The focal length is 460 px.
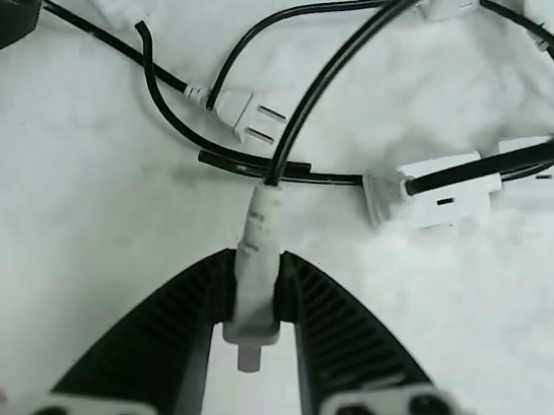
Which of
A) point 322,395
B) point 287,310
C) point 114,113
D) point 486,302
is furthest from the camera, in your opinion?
point 114,113

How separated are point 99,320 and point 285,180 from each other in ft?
0.346

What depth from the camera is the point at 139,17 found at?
0.243m

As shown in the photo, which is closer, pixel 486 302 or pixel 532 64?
pixel 486 302

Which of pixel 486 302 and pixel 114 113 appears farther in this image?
pixel 114 113

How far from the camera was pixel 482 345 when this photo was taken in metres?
0.199

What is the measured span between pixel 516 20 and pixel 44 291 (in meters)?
0.259

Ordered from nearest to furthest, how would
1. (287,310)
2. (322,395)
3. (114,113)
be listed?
(322,395) → (287,310) → (114,113)

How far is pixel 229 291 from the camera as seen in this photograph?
4.96 inches

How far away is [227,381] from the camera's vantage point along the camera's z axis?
7.80 inches

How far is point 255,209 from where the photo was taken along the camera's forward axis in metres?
0.124

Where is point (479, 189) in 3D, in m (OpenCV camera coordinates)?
(0.085, -0.008, 0.194)

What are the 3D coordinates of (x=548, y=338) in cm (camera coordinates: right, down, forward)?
(11.8, 5.7, 19.9)

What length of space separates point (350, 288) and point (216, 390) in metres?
0.073

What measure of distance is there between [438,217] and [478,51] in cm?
10.3

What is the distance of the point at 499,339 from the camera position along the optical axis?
0.200m

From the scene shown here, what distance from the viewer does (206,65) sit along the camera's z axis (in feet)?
0.784

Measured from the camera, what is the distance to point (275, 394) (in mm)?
196

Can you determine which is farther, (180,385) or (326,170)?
(326,170)

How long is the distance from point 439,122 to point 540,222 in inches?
2.60

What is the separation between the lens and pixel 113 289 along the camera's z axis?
0.687 feet

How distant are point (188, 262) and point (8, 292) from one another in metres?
0.082

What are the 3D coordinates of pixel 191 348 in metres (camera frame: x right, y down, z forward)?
(-0.018, 0.029, 0.095)
